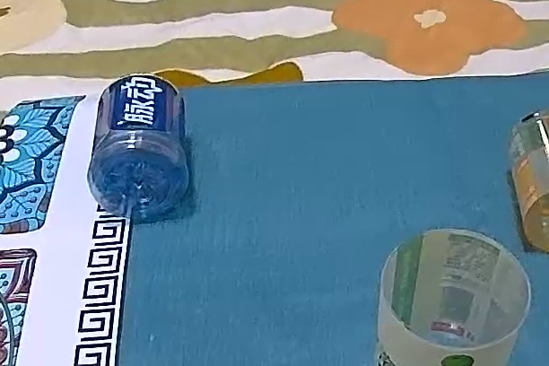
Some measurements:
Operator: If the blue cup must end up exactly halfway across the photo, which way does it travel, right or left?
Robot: Right
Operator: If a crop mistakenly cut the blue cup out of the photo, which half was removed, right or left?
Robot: Left
